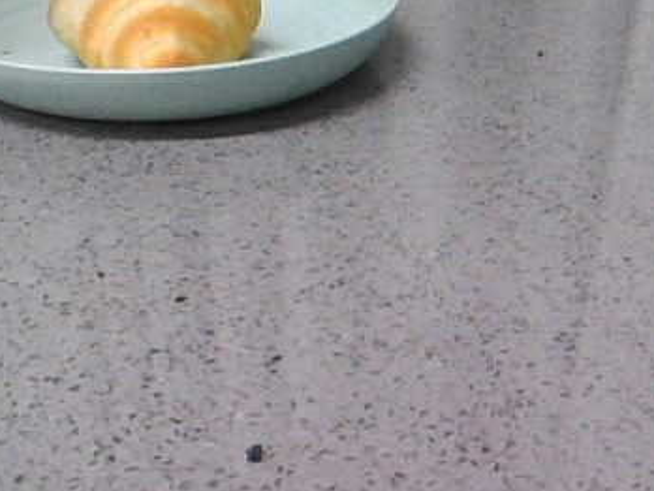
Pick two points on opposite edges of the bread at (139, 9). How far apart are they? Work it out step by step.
True size ≈ 8.5 cm
Edges: (49, 9), (260, 9)
Apparent size = 260 - 49 = 211 px
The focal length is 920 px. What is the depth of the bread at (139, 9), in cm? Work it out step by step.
Depth = focal length * true size / apparent size = 920 * 8.5 / 211 = 37.1 cm
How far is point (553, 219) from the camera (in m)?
0.288
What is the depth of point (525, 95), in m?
0.374
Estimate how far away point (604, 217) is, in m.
0.289
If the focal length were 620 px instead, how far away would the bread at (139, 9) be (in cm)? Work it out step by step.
Depth = focal length * true size / apparent size = 620 * 8.5 / 211 = 25.0 cm
